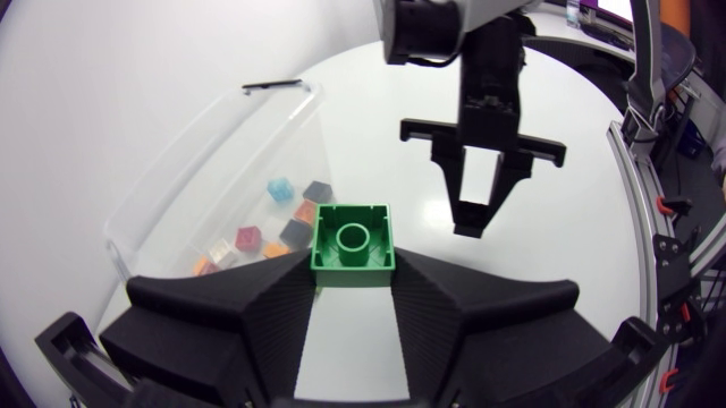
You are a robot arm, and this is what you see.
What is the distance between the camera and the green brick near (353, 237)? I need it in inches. Approximately 4.1 in.
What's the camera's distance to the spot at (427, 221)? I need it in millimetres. Approximately 325 mm.
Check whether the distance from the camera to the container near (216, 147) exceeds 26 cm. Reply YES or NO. YES.
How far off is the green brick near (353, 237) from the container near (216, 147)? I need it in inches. Approximately 12.3 in.
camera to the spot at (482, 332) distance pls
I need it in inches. Approximately 1.4 in.
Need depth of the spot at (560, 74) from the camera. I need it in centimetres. Approximately 50.8 cm.
